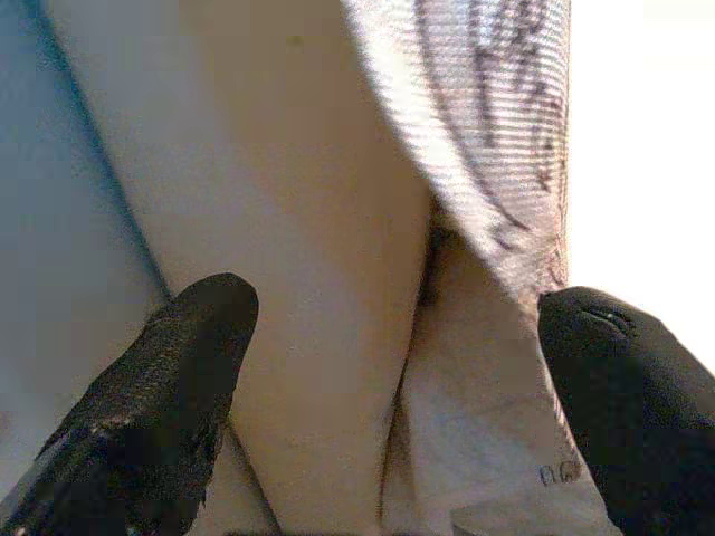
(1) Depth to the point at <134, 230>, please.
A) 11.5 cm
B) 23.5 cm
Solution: B
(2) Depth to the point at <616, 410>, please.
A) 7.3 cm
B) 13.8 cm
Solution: A
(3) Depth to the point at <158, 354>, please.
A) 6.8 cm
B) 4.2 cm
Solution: A
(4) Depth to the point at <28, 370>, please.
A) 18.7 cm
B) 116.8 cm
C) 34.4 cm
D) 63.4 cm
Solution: A
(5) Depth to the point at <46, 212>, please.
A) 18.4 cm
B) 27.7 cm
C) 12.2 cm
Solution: A
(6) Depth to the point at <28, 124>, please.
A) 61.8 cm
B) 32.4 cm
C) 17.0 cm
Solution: C
